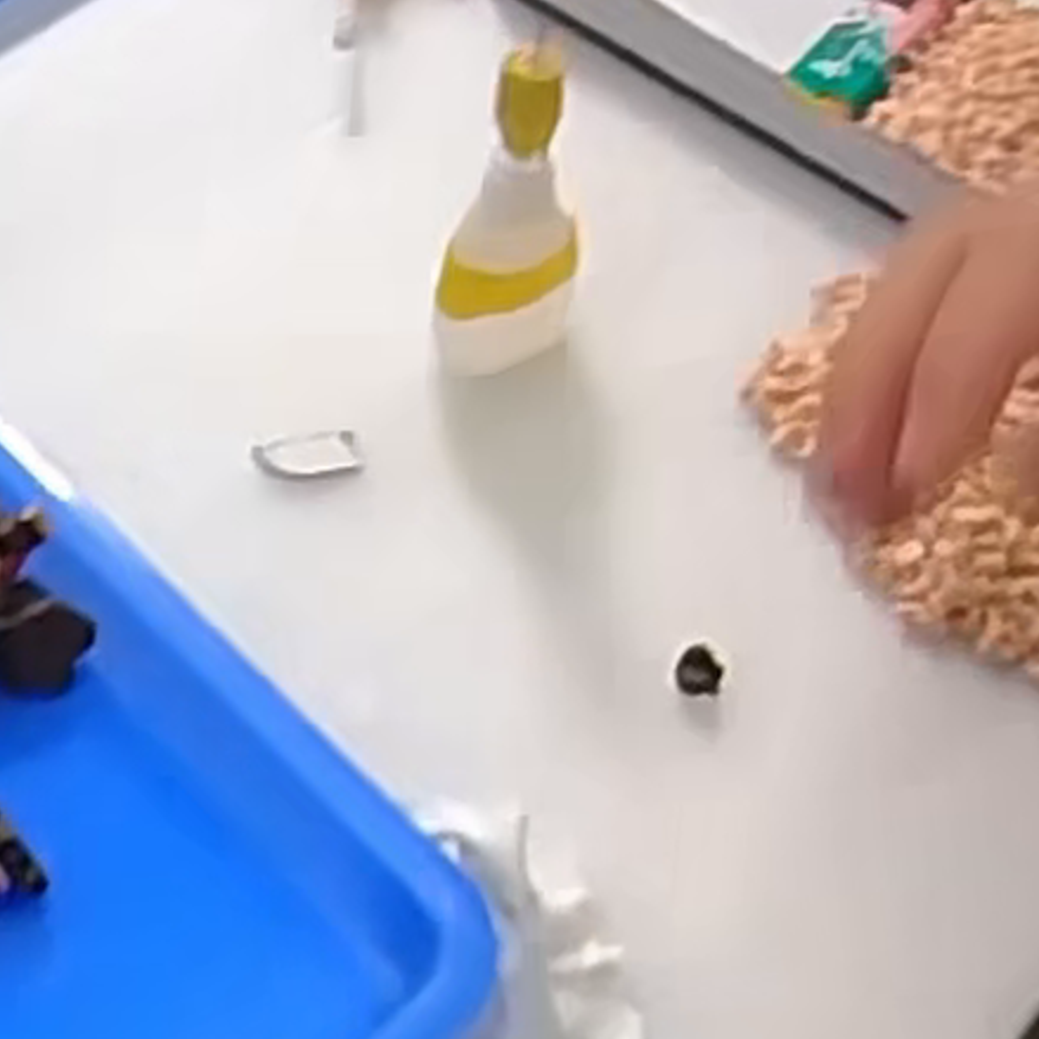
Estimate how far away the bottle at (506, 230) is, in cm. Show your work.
Edge pixels: (548, 43), (486, 377)
True size ≈ 7.5 cm
Apparent size = √((548 − 486)² + (377 − 43)²) = 340 px
Focal length ≈ 1860 px
Distance = focal length × true size ÷ apparent size = 1860 × 7.5 ÷ 340 = 41.0 cm
